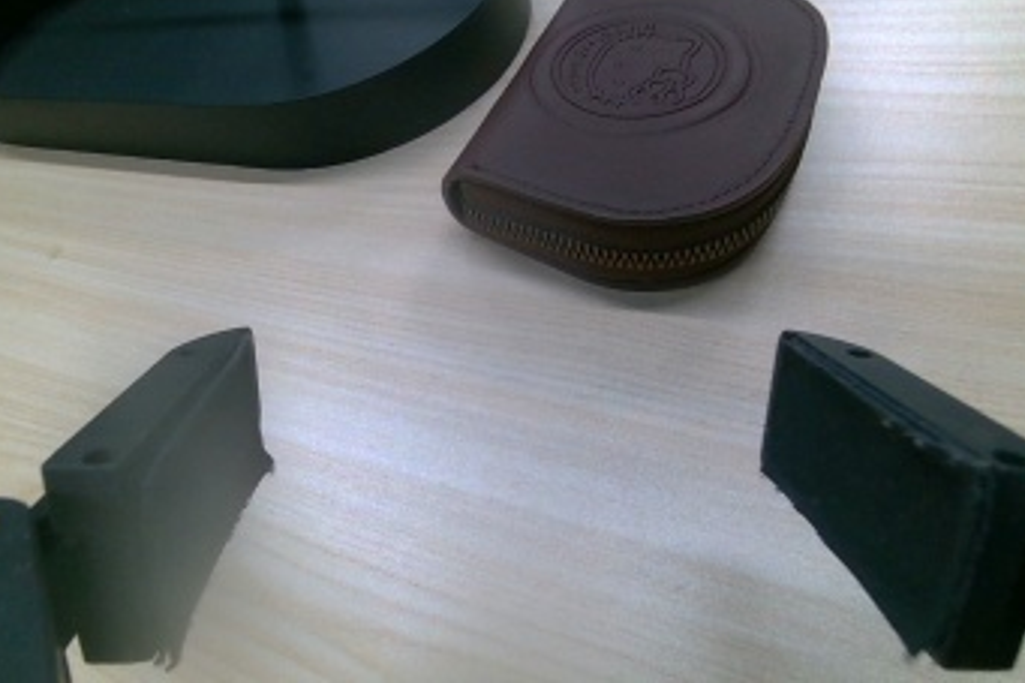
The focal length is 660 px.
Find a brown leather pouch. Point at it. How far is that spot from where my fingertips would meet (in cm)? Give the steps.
Where the fingertips would meet: pixel (504, 359), depth ≈ 11.2 cm
Brown leather pouch: pixel (629, 163), depth ≈ 16.5 cm
Forward = object depth − fingertip depth = 16.5 − 11.2 = 5.3 cm
Right of the fingertips ≈ 3.6 cm
Down from the fingertips ≈ -4.6 cm
Total distance = √(forward² + right² + down²) = √(5.3² + 3.6² + (-4.6)²) = 7.9 cm
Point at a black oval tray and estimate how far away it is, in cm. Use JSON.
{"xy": [278, 64], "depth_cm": 27.7}
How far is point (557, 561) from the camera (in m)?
0.143
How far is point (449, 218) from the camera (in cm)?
20.6
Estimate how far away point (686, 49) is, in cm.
18.4
